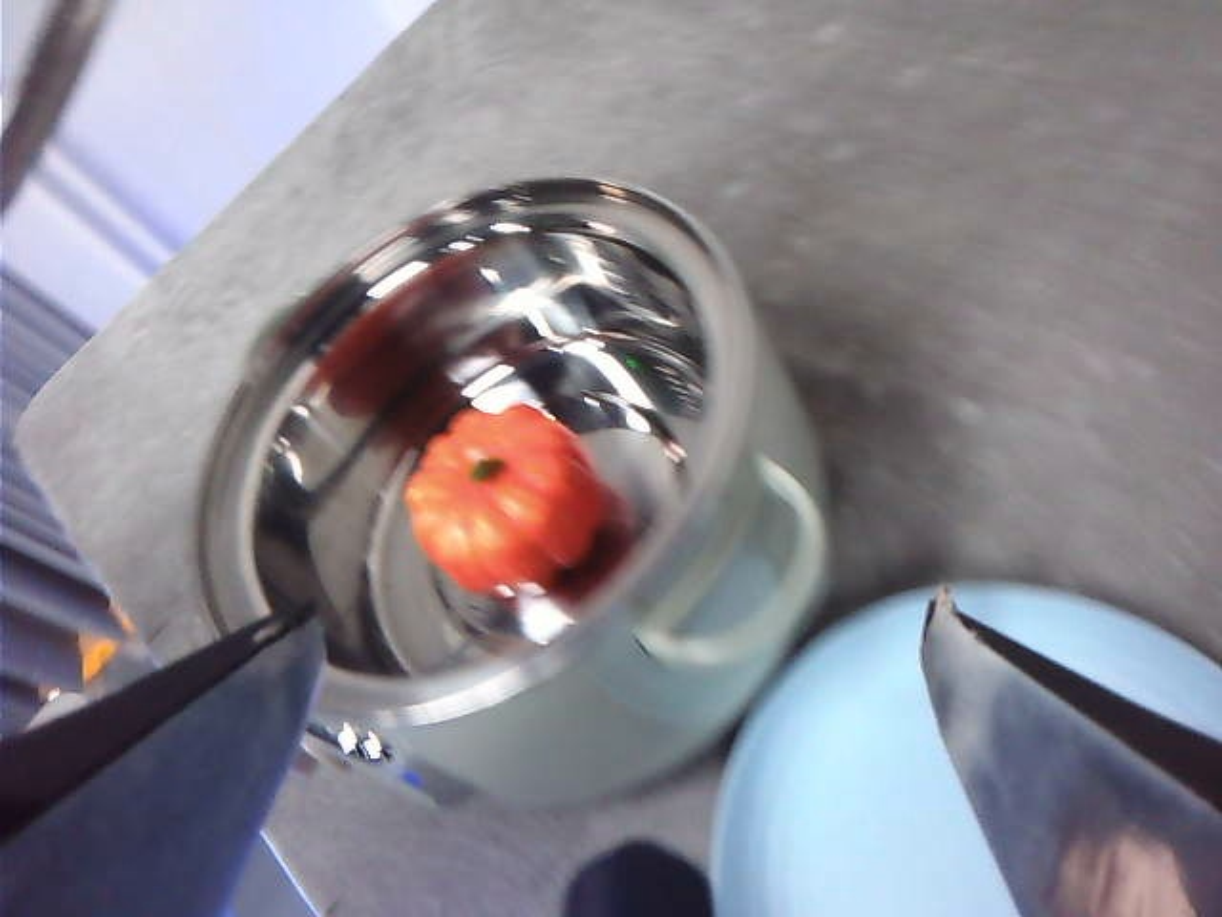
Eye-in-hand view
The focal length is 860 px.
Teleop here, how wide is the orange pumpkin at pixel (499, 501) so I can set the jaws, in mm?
75 millimetres
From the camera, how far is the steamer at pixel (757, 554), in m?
0.285 metres
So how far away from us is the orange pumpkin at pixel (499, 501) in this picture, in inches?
13.3 inches
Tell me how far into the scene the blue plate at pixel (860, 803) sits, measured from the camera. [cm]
32.8 centimetres
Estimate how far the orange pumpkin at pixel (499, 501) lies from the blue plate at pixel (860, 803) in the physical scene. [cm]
18.0 centimetres
